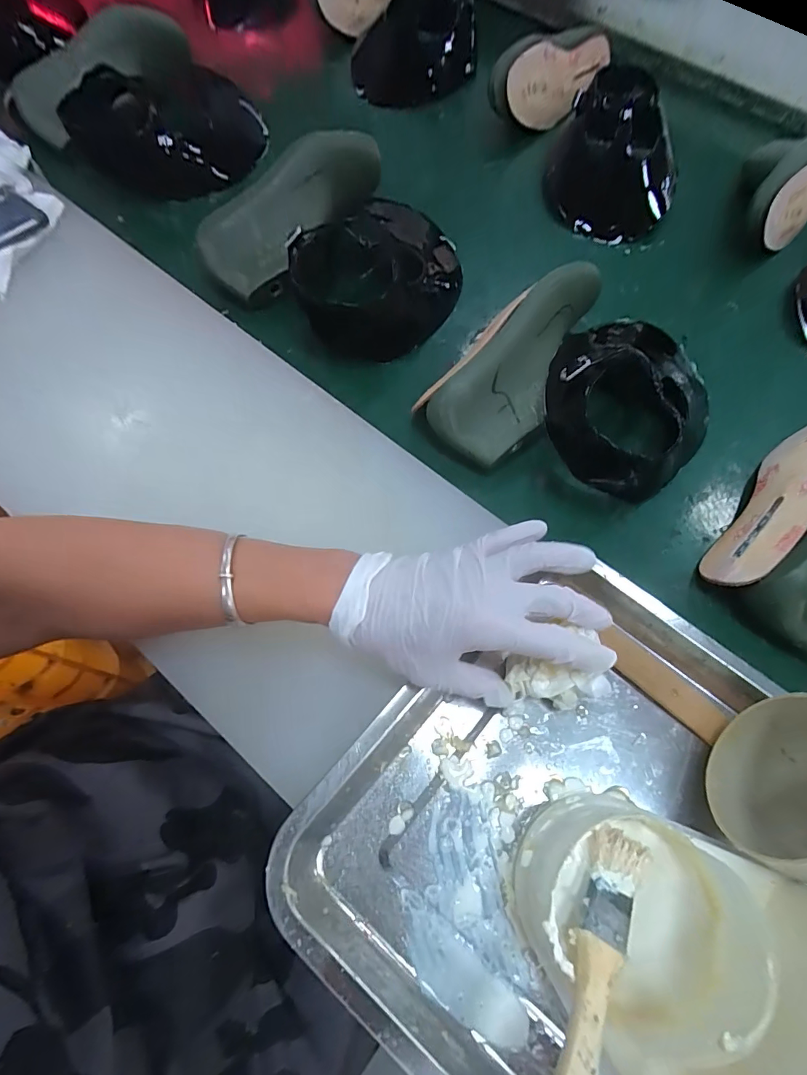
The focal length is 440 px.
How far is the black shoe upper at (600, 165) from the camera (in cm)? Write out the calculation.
Opposite edges: (611, 62), (610, 245)
Actual size ≈ 21.5 cm
Size in the image = √((611 - 610)² + (245 - 62)²) = 183 px
Distance from the camera = focal length × actual size / size in the image = 440 × 21.5 / 183 = 51.7 cm
